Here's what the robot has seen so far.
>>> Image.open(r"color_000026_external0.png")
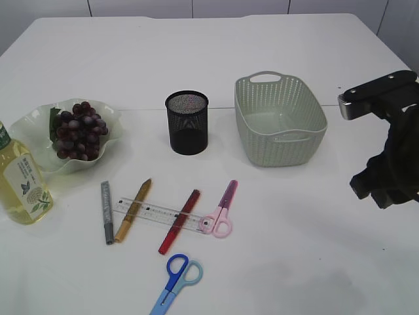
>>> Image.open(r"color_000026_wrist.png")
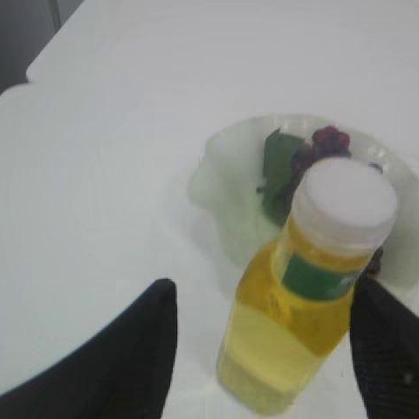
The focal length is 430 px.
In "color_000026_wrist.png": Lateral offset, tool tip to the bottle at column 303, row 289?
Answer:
Right: 2.0cm
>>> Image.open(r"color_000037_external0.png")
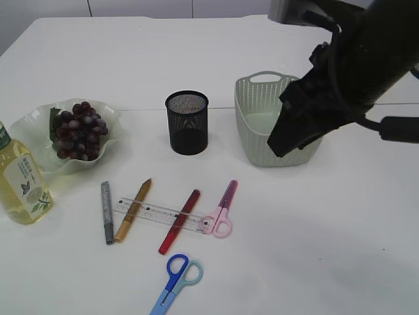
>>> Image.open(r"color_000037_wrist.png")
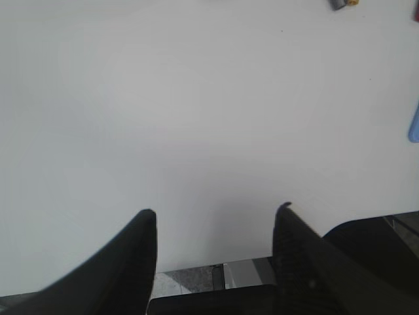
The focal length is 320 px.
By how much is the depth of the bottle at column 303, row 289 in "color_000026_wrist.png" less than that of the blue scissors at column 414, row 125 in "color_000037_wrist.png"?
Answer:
12.8cm
